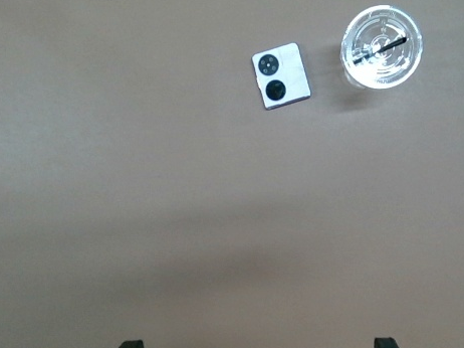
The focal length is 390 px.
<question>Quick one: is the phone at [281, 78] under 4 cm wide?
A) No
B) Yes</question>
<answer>A</answer>
